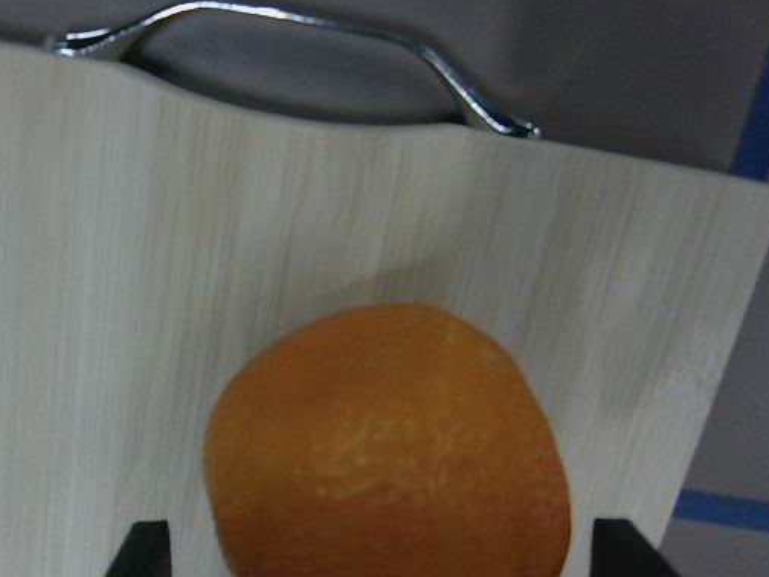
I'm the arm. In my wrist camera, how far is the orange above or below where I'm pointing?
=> Up: 31mm.
